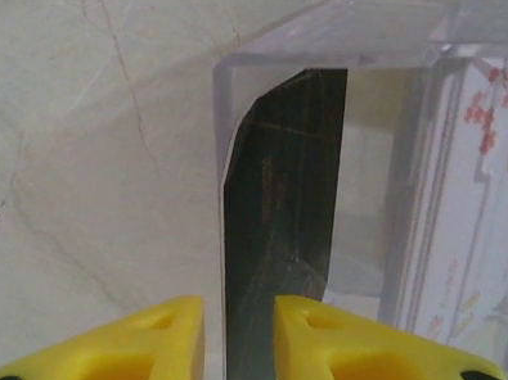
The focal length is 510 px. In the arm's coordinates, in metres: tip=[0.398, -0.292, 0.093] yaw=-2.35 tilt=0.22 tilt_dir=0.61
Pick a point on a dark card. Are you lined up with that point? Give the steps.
Dark card: pixel (281, 194)
Where the gripper would land: (284, 154)
Offset right in the image ≈ 0.004 m
Offset up in the image ≈ 0.017 m, after correcting for the viewing angle (in raw pixels, the point is below the landing spot)
Image right, in the arm's axes = (cos(yaw), sin(yaw)) = (cos(-2.35), sin(-2.35)) = (-0.703, -0.711)
Image up, in the arm's axes = (-sin(yaw), cos(yaw)) = (0.711, -0.703)
Move = offset right × image right + offset up × image up = 0.004 × (-0.703, -0.711) + 0.017 × (0.711, -0.703) = (0.009, -0.015) m
New position = tip + move = (0.398, -0.292) + (0.009, -0.015) = (0.407, -0.307) m
Length of the move = √(0.009² + (-0.015)²) = 0.017 m
Lined up (within 0.02 m)? 0.017 < 0.02, so yes
